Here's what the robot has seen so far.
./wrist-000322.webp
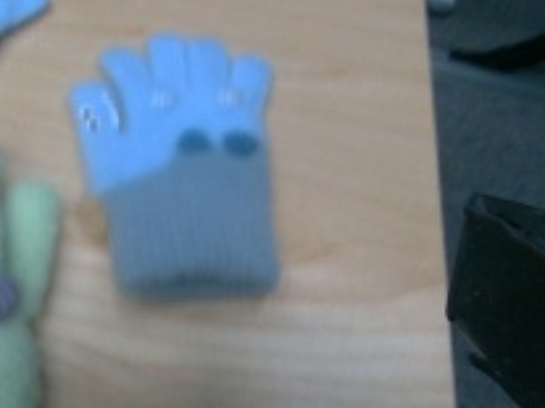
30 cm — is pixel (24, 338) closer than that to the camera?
yes
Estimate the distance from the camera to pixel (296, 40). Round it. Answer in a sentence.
It's 29 cm away.
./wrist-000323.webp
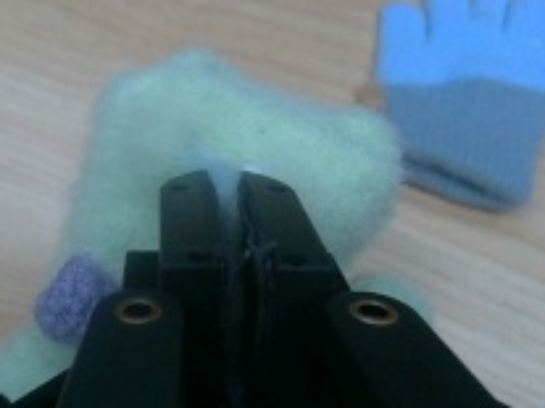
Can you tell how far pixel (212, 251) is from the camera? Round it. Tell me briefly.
Estimated at 8 cm.
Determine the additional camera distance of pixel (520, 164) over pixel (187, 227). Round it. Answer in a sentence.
It's 14 cm farther away.
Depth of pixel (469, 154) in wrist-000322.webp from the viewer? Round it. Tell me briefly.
About 111 cm.
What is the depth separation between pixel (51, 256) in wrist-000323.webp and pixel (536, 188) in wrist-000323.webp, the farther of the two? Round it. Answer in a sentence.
That's about 5 cm.
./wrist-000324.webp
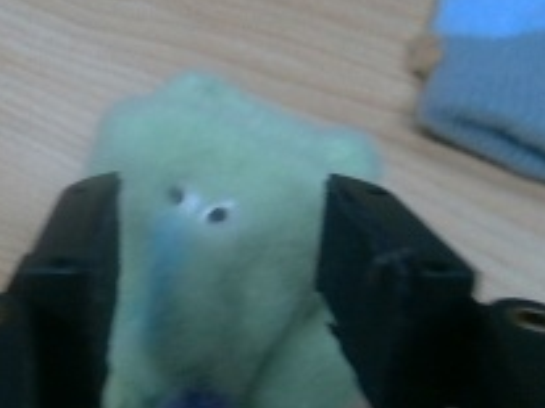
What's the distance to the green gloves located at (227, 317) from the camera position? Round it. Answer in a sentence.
That's 10 cm.
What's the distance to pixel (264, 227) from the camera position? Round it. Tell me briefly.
Roughly 10 cm from the viewpoint.
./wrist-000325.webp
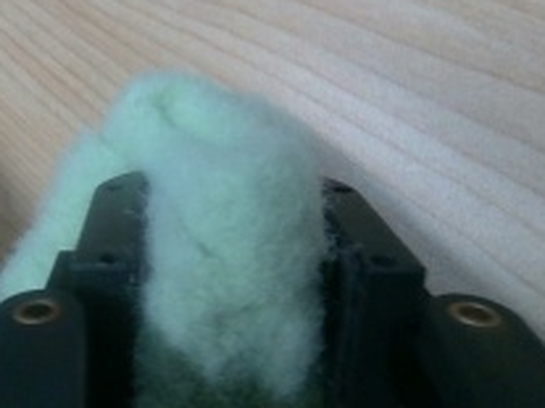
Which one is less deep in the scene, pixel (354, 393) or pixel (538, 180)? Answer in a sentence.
Pixel (354, 393) sits closer.
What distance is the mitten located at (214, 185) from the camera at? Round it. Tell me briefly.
Estimated at 8 cm.
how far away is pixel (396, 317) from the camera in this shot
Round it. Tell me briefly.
8 cm.
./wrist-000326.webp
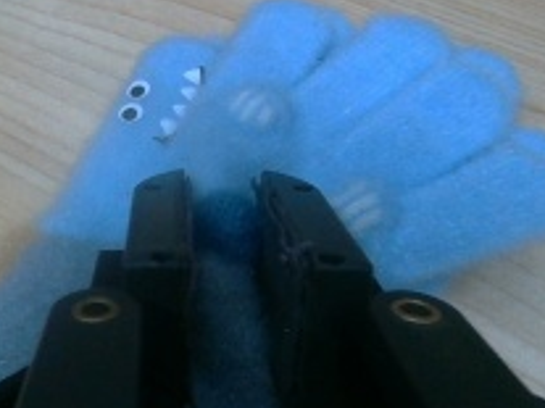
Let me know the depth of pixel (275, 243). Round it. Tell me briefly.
Looks like 9 cm.
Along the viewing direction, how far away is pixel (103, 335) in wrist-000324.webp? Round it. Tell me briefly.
Somewhere near 8 cm.
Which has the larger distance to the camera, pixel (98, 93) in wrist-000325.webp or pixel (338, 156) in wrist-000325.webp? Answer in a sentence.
Pixel (98, 93) in wrist-000325.webp is the farther one.
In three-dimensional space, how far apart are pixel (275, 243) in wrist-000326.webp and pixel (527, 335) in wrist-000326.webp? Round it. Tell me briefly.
Best guess: 6 cm.
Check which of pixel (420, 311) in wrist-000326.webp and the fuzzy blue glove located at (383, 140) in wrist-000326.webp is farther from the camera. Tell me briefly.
Farther: the fuzzy blue glove located at (383, 140) in wrist-000326.webp
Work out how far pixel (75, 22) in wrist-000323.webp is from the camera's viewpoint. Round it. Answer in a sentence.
The depth is 26 cm.
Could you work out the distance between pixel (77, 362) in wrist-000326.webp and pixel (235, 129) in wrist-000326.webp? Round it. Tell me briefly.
6 cm
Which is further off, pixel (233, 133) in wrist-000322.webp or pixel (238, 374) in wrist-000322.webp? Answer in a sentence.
Pixel (233, 133) in wrist-000322.webp, it's more distant.
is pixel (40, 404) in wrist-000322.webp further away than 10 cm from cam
yes
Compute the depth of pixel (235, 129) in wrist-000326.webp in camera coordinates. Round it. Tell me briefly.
10 cm, roughly.
